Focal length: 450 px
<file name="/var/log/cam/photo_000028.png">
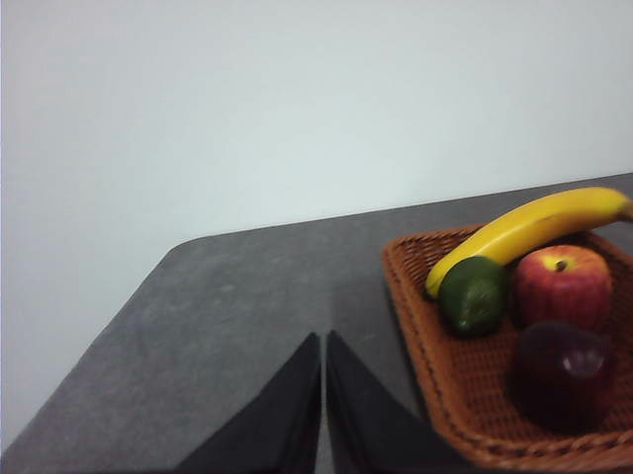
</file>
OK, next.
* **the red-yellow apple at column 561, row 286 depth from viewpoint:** 12.9 inches
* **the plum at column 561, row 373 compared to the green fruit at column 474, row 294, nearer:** the plum
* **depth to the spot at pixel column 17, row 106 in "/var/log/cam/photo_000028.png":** 26.5 inches
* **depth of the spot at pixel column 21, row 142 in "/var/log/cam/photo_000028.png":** 27.3 inches
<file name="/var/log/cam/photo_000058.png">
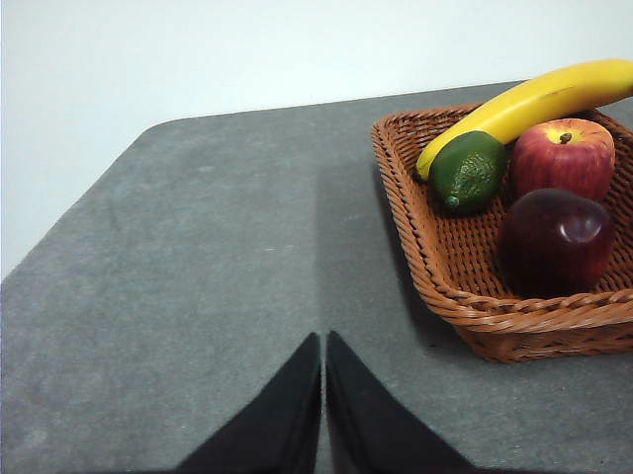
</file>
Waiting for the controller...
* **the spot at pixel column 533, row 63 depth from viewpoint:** 27.0 inches
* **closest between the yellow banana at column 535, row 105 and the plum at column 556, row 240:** the plum
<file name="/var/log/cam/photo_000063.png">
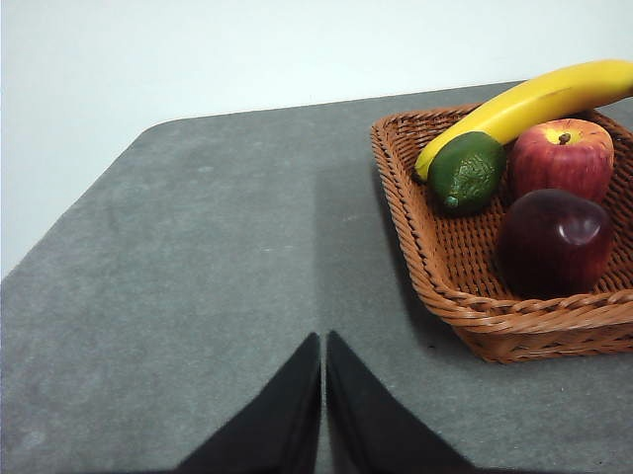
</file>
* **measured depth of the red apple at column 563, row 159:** 11.9 inches
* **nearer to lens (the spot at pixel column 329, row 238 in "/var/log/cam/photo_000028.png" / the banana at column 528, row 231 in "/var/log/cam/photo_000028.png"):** the banana at column 528, row 231 in "/var/log/cam/photo_000028.png"
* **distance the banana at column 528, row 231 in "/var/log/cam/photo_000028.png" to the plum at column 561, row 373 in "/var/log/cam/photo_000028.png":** 7.2 inches
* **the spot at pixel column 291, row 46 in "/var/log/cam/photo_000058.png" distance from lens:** 25.9 inches
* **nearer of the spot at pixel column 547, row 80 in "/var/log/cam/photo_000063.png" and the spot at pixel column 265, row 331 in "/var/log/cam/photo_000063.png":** the spot at pixel column 265, row 331 in "/var/log/cam/photo_000063.png"
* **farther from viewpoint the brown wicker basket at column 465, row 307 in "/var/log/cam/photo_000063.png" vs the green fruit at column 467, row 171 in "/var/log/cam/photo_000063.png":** the green fruit
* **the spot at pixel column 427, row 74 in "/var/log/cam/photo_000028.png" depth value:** 26.4 inches
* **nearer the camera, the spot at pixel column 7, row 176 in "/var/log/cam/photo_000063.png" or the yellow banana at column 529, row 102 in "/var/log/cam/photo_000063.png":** the yellow banana at column 529, row 102 in "/var/log/cam/photo_000063.png"
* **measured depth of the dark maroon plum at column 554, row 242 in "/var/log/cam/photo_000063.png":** 9.6 inches
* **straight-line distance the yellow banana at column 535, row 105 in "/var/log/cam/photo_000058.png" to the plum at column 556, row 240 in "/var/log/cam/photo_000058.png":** 7.3 inches
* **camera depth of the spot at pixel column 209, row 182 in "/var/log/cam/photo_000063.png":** 19.8 inches
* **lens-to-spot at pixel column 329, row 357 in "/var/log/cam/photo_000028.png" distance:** 4.2 inches
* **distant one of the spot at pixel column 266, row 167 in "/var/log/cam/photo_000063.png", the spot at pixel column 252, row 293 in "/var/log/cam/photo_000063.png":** the spot at pixel column 266, row 167 in "/var/log/cam/photo_000063.png"
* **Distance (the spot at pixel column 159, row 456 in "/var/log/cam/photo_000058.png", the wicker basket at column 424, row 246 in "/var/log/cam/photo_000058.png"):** 7.0 inches
